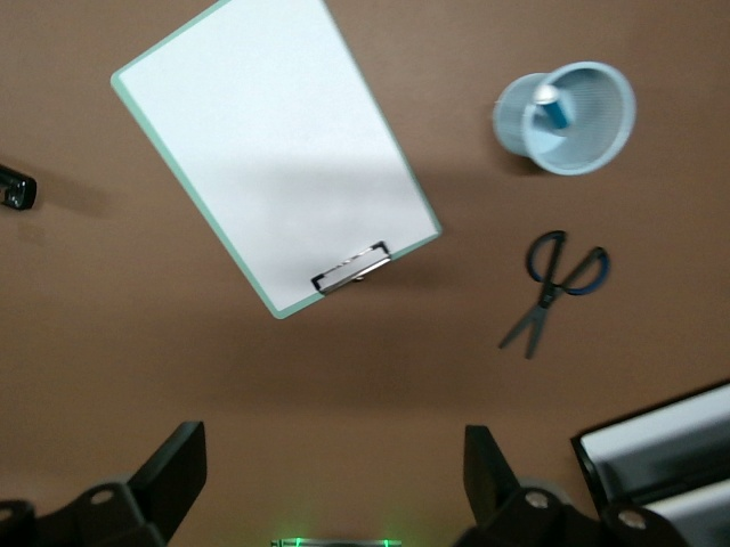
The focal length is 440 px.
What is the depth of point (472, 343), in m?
0.54
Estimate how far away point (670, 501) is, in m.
0.48
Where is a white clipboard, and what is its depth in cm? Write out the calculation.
Location: (252, 99)
Opposite edges: (188, 194), (371, 96)
Size in pixels = sqrt((371 - 188)**2 + (194 - 96)**2) = 208 px
Physical size ~ 22.2 cm
Depth = focal length * physical size / size in pixels = 440 * 22.2 / 208 = 47.0 cm
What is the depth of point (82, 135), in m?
0.46
